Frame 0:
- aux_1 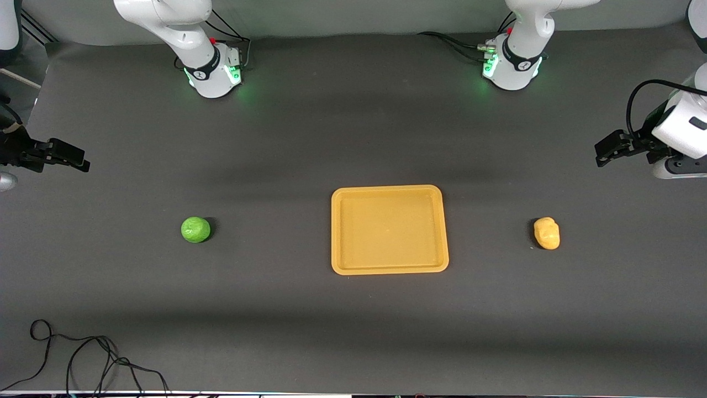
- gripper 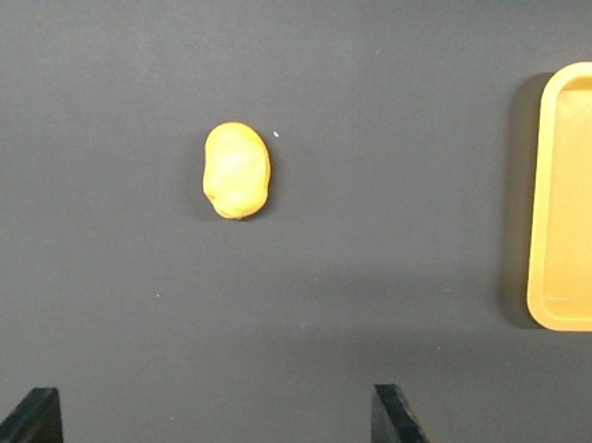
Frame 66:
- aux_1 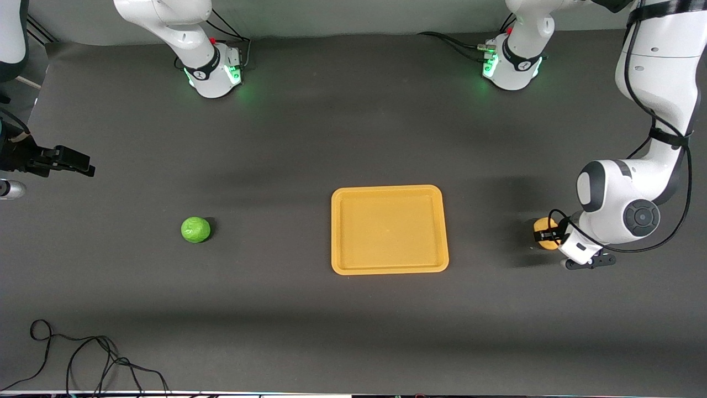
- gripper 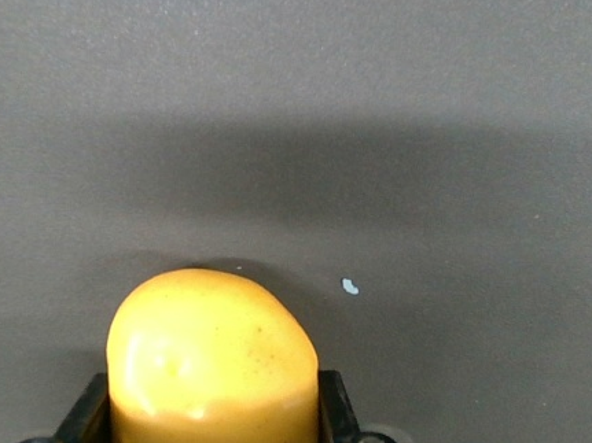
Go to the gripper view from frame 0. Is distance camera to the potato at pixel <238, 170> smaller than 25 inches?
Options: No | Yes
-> Yes
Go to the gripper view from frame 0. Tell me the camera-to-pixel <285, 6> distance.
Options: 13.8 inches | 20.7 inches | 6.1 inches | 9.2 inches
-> 20.7 inches
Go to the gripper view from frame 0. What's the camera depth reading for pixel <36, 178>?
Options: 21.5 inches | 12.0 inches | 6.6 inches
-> 21.5 inches
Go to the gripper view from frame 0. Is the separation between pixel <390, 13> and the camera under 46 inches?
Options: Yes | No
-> Yes
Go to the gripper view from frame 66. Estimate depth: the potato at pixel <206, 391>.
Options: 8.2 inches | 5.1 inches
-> 5.1 inches
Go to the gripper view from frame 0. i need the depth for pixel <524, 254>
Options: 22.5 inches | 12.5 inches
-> 22.5 inches
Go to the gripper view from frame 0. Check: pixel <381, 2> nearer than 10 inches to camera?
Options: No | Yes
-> No
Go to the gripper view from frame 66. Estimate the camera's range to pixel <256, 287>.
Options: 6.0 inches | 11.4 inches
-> 6.0 inches
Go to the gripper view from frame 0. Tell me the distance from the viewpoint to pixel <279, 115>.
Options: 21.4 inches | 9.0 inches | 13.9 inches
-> 21.4 inches
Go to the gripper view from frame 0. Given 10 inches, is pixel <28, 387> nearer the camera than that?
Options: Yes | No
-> No
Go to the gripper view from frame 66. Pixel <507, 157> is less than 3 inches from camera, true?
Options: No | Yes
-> No
